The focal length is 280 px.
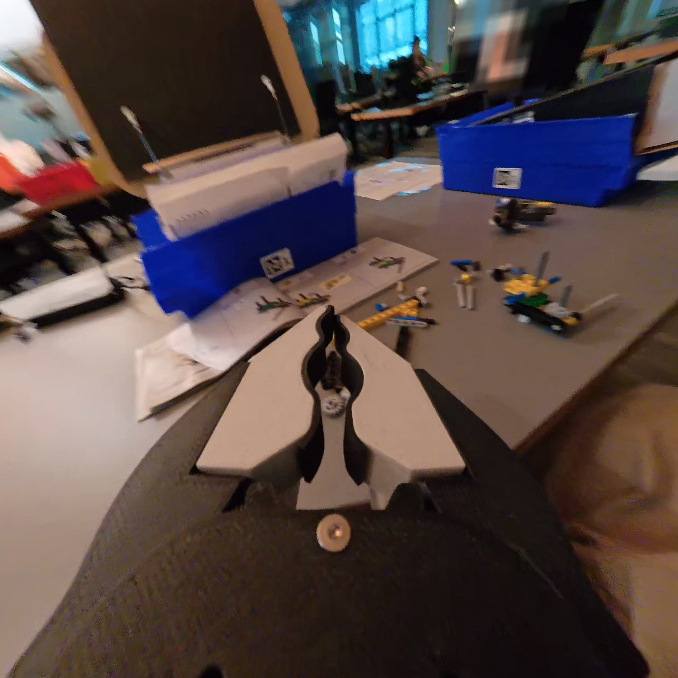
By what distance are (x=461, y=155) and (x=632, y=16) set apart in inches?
280.84

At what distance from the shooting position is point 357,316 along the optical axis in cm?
31.2

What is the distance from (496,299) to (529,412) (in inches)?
5.27

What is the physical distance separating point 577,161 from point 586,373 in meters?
0.337

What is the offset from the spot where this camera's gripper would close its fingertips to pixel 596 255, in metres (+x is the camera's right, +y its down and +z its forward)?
(0.280, -0.077, 0.157)

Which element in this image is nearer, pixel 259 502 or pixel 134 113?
pixel 259 502

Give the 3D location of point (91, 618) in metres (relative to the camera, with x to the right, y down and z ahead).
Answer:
(-0.037, 0.042, 0.043)

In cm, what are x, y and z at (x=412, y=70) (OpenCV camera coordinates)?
(54.6, -198.1, 209.9)

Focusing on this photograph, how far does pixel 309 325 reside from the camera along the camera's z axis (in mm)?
116

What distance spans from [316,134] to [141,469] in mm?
582

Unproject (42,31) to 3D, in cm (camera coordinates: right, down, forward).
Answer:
(-38.3, -39.7, 36.8)

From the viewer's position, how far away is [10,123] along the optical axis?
334.1 centimetres

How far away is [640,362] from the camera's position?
1.535ft

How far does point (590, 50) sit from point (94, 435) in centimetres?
462.6

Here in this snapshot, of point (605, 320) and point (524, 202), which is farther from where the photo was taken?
point (524, 202)

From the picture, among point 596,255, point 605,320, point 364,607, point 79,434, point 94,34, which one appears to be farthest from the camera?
point 94,34

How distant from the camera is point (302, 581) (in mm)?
44

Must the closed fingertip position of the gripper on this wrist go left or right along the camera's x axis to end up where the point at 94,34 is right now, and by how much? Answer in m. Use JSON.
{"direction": "left", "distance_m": 0.330}

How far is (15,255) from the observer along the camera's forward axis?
146.2 cm

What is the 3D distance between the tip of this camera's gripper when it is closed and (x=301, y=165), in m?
0.266

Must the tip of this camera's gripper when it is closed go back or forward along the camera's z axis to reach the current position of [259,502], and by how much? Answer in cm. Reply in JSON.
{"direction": "back", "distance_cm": 9.5}

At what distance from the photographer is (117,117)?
0.402m

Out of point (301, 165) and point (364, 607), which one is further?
point (301, 165)

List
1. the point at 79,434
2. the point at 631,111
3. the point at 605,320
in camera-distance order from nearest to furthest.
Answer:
the point at 605,320 < the point at 79,434 < the point at 631,111

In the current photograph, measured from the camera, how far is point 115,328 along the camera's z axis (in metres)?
0.400

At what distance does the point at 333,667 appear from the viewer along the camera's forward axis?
3.7 centimetres

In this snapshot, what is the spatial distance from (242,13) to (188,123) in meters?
0.189
